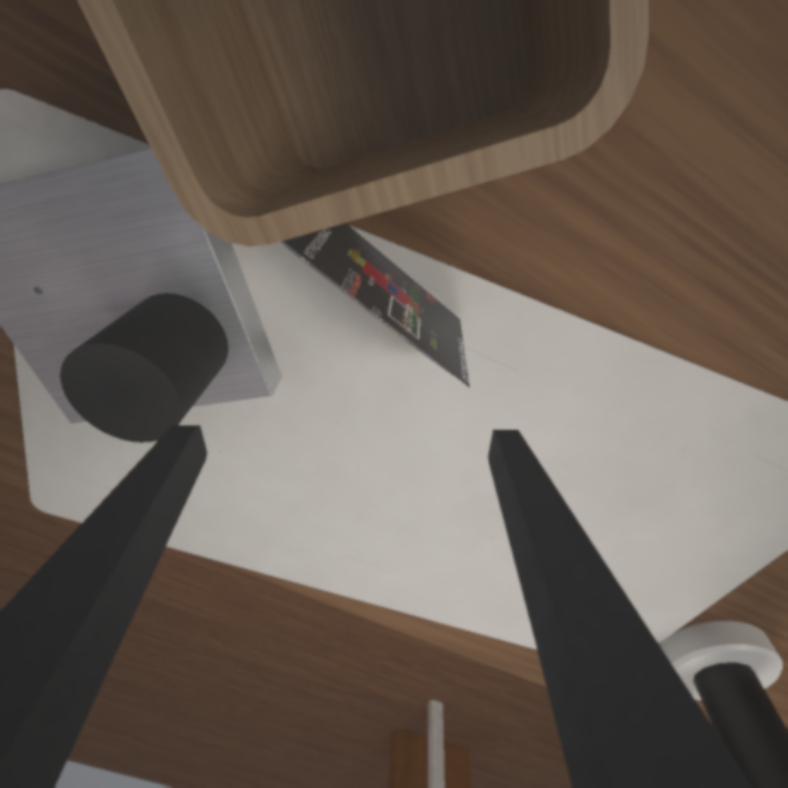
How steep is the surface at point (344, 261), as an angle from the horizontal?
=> 90°
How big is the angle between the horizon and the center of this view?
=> 57°
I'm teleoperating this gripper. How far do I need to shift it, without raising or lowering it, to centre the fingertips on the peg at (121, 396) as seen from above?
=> 4.1 inches
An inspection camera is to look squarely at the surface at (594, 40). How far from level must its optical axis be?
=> 0°
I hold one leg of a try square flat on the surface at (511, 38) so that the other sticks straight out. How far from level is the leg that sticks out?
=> 90°
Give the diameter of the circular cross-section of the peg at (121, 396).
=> 2.0 inches
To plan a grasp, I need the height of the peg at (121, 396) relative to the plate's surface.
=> 2.1 inches
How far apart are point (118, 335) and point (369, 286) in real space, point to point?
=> 4.0 inches
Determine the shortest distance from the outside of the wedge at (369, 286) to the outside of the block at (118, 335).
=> 1.0 inches
